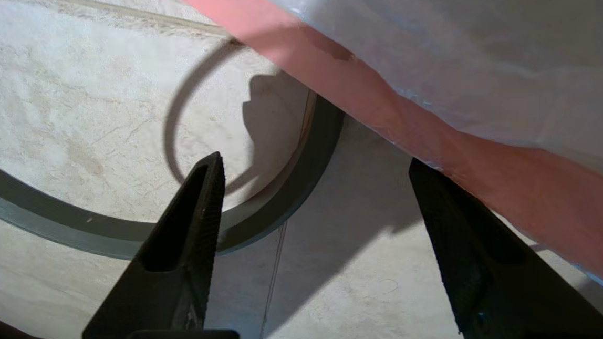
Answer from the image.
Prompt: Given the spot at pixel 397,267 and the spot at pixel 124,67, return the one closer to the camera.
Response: The spot at pixel 124,67.

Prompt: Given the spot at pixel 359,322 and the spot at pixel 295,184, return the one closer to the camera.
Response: The spot at pixel 295,184.

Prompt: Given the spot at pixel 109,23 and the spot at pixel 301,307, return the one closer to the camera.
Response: The spot at pixel 109,23.

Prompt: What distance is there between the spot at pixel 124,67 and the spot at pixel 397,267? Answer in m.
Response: About 0.175 m.

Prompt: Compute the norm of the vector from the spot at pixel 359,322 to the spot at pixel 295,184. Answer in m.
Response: About 0.138 m.

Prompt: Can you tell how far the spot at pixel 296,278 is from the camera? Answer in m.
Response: About 0.219 m.

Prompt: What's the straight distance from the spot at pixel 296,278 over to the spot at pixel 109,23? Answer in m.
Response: About 0.171 m.

